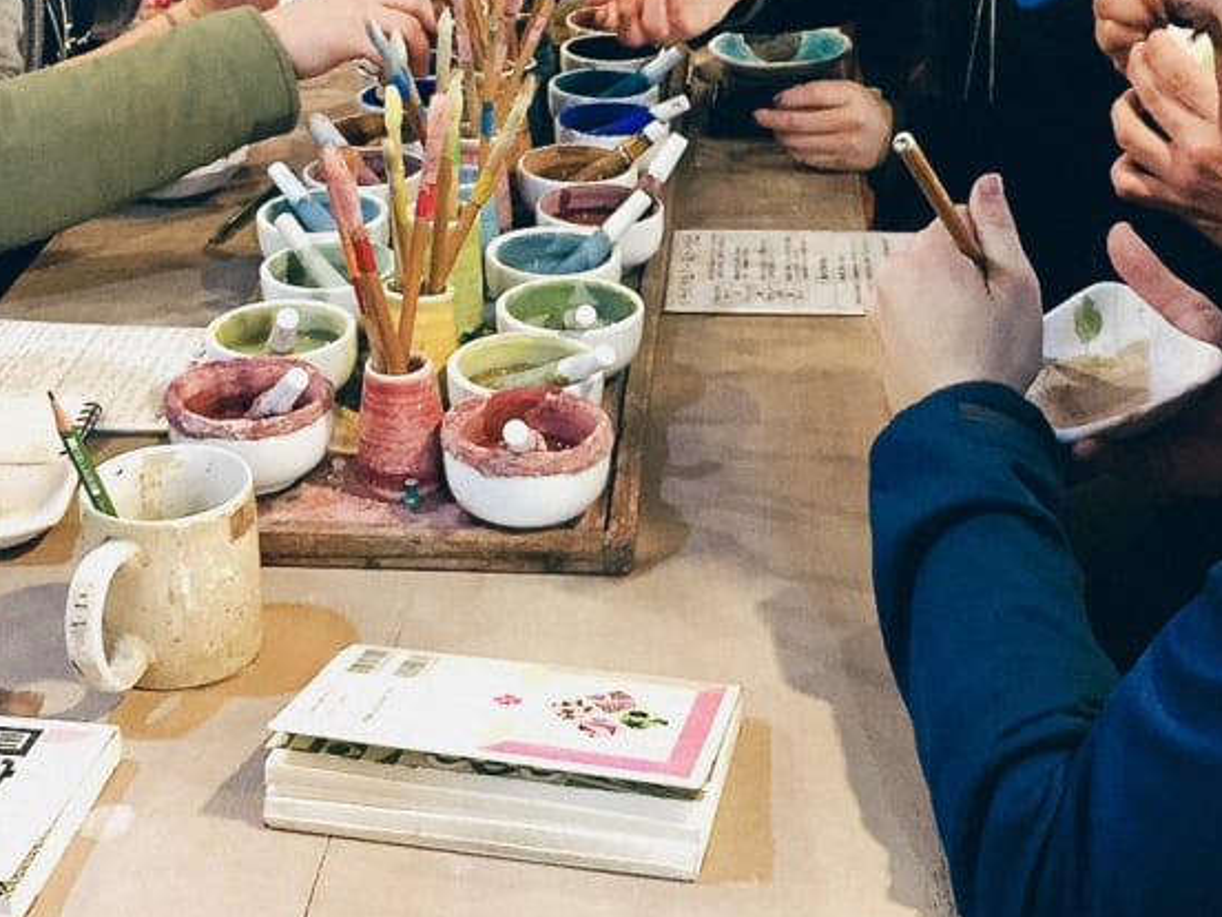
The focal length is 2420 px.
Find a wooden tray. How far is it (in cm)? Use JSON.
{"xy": [446, 523], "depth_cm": 107.0}
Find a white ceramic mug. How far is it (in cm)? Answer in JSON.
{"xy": [167, 572], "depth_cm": 93.4}
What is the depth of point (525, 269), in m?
1.306
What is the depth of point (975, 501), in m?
0.934
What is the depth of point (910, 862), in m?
0.874
